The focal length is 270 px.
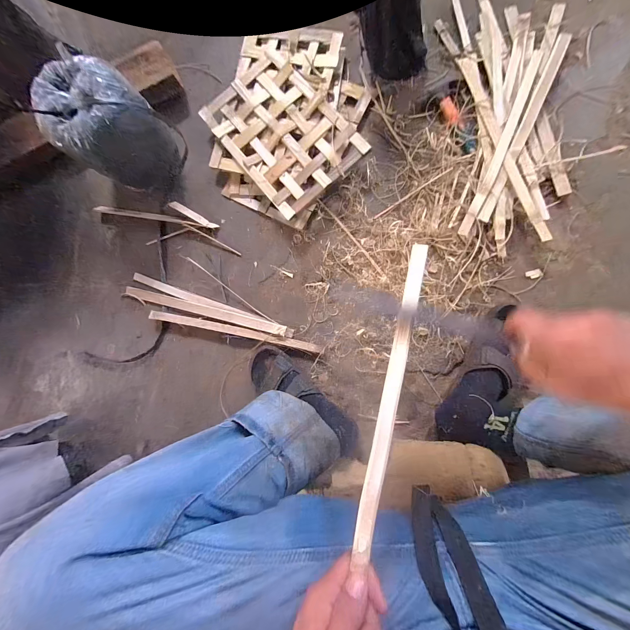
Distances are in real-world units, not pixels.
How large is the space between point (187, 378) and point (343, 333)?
391 millimetres

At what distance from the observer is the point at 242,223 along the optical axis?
632mm

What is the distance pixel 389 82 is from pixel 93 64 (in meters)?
0.576

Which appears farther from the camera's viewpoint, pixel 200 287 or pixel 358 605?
pixel 200 287

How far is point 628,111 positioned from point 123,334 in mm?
1201

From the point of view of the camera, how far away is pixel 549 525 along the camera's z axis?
0.904 feet

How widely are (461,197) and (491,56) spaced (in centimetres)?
29.1

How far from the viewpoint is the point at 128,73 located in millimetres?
599

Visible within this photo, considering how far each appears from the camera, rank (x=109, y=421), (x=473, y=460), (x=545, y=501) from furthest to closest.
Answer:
(x=109, y=421), (x=473, y=460), (x=545, y=501)

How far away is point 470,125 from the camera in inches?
21.53

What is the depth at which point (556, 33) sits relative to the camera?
533 mm

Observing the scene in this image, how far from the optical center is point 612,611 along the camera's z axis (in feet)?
0.778

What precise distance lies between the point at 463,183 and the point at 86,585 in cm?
76.3

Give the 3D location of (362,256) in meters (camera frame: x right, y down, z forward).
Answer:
(0.104, -0.129, 0.587)

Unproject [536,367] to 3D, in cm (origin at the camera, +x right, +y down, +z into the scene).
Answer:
(21.6, 5.2, 26.1)

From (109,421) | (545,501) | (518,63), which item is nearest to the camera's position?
(545,501)

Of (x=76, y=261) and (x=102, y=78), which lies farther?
(x=76, y=261)

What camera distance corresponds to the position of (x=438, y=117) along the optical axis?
0.570 metres

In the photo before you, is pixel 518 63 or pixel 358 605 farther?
pixel 518 63

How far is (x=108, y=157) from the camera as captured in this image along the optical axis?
515 mm

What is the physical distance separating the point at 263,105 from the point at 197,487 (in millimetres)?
721

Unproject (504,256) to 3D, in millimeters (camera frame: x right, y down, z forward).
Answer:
(378, -116, 533)

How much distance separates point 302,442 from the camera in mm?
414
